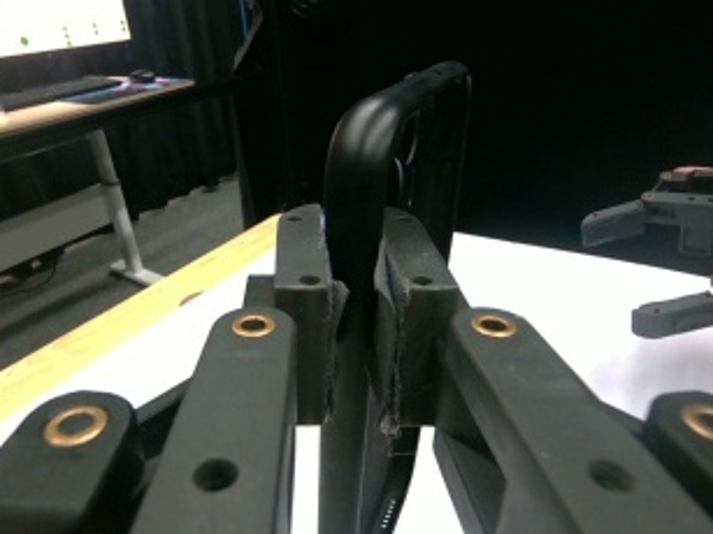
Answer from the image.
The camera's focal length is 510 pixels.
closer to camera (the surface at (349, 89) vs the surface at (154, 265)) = The surface at (349, 89)
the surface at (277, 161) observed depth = 5.2 ft
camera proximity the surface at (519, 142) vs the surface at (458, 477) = The surface at (458, 477)
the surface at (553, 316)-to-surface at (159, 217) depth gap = 6.2 ft
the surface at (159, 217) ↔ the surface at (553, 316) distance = 7.3 ft
